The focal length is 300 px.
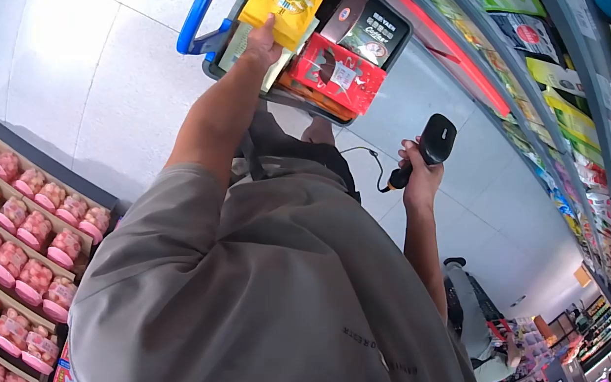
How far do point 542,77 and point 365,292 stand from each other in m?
0.70

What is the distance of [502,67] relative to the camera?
79.2cm

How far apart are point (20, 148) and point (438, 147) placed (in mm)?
2016

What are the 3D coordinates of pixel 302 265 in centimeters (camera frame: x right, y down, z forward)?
(-0.3, 7.0, 27.5)

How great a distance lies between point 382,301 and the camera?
0.956 ft

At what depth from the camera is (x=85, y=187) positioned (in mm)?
1409

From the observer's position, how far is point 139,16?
3.255 feet

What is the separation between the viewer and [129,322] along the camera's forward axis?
0.15m

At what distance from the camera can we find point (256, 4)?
54.6 cm

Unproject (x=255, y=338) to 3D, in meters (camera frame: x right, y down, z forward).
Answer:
(-0.034, 0.108, 0.198)

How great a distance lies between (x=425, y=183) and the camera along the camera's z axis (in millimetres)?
496

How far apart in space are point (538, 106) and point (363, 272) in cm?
77.1

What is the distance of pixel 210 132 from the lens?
368mm

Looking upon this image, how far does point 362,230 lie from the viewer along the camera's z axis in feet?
1.19

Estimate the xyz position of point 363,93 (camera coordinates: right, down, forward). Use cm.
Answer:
(15.8, -25.9, 77.0)
